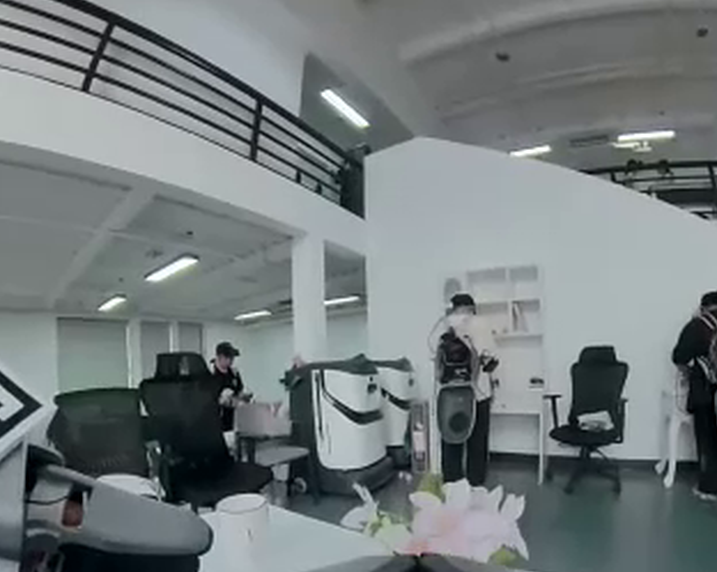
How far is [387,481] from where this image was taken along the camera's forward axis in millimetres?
2362

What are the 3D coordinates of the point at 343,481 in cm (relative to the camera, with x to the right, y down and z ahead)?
(-14.0, 131.9, 213.0)

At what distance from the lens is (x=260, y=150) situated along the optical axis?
9.986 feet

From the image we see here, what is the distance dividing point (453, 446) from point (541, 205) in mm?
2184

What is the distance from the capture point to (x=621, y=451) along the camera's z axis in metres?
2.00

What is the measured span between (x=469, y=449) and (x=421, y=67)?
5.39 meters

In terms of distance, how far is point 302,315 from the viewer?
308.5cm

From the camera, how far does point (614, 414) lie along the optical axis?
6.338 feet

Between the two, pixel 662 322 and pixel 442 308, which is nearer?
pixel 662 322

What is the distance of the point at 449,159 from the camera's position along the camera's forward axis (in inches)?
135.74

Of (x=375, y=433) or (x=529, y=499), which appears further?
(x=375, y=433)

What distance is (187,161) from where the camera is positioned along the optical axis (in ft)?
7.93

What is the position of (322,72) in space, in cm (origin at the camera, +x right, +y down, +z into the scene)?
(-55.3, -298.6, 480.8)

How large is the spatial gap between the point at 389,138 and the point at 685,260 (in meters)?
4.68

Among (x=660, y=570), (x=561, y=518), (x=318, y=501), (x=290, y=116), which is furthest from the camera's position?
(x=290, y=116)

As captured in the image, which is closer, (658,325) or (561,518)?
(561,518)

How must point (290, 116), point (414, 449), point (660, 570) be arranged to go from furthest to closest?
point (290, 116) → point (414, 449) → point (660, 570)

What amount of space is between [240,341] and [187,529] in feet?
22.25

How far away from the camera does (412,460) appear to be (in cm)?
259.5

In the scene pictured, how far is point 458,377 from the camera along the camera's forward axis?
224.4 cm

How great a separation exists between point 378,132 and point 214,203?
3.77 metres

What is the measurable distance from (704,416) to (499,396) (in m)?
1.56

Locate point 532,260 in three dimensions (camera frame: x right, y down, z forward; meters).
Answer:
(1.450, -0.270, 2.772)
